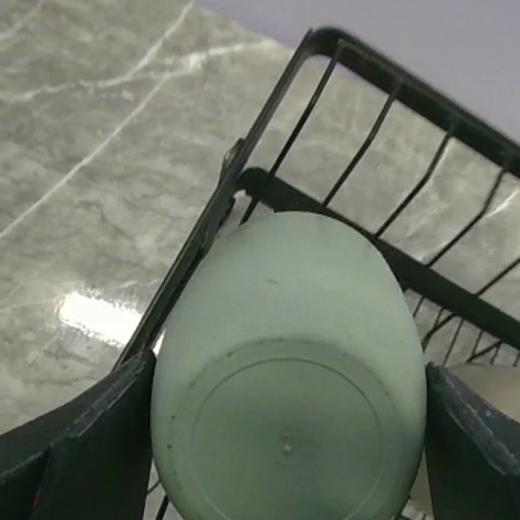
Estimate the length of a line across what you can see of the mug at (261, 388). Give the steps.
Actual size: about 5.3 cm
Opposite edges: (153, 388), (424, 388)
Size in the image = 424 - 153 = 271 px
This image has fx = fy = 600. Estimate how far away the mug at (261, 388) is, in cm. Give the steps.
Distance = focal length * actual size / size in the image = 600 * 5.3 / 271 = 11.7 cm
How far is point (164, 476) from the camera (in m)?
0.115
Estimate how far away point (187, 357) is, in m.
0.112
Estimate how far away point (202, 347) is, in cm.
11.1
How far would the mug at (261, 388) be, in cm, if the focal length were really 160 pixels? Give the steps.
Distance = focal length * actual size / size in the image = 160 * 5.3 / 271 = 3.1 cm
